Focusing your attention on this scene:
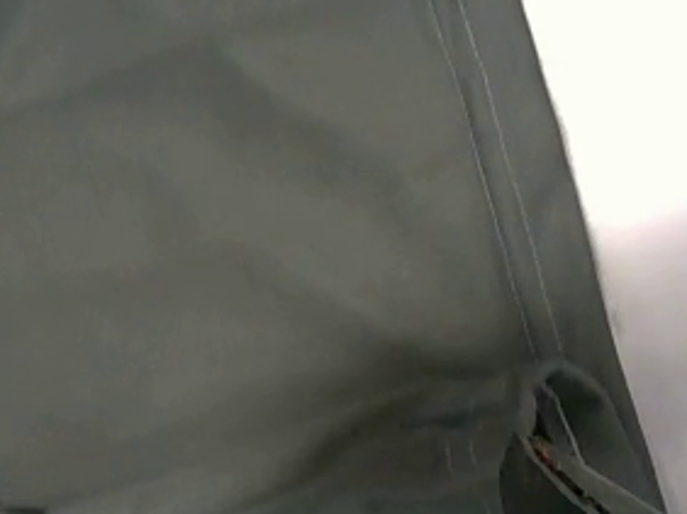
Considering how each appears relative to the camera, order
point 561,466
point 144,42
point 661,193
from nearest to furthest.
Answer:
1. point 561,466
2. point 661,193
3. point 144,42

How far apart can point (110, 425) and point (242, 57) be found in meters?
0.105

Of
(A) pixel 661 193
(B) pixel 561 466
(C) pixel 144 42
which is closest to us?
(B) pixel 561 466

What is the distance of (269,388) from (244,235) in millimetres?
40

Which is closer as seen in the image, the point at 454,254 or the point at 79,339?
the point at 454,254

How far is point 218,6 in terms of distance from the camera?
234mm

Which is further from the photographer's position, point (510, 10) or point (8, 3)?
point (8, 3)

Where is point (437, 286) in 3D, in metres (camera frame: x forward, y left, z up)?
(0.233, -0.022, -0.007)

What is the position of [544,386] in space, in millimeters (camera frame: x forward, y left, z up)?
(224, -47, -30)

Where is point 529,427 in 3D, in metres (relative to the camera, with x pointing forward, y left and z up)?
(0.227, -0.044, -0.041)

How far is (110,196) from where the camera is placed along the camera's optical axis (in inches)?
9.76

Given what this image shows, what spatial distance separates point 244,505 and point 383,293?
7.1 cm

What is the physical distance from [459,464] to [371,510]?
2.7 centimetres

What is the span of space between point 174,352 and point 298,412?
37 millimetres

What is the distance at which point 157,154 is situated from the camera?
24.3 cm

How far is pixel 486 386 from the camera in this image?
23.3 centimetres

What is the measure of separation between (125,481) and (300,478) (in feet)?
0.169

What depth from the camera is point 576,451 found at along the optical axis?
22.1 cm

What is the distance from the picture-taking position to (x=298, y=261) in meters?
0.239

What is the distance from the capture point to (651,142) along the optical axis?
0.712 feet

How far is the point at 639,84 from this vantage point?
0.216 metres

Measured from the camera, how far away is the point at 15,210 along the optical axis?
0.255 meters

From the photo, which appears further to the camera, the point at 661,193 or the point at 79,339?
the point at 79,339
